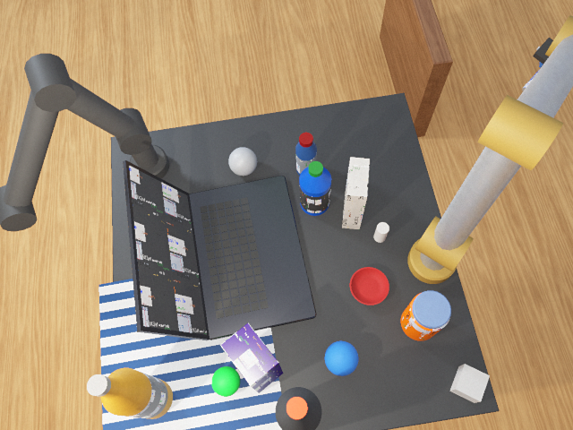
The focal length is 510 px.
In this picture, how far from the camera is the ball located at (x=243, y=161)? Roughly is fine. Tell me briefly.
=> Approximately 1.16m.
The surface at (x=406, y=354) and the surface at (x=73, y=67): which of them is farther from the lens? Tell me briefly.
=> The surface at (x=73, y=67), I'd say.
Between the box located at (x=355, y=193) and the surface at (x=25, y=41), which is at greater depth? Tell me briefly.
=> The surface at (x=25, y=41) is the more distant one.
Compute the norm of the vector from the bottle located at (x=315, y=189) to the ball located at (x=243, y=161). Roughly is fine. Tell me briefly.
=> About 0.20m, straight-line.
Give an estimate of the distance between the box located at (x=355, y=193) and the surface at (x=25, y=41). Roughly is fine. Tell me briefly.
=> About 1.94m, straight-line.
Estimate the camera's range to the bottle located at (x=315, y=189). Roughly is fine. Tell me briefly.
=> 1.06m or so.
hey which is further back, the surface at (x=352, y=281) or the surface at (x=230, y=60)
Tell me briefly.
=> That would be the surface at (x=230, y=60).
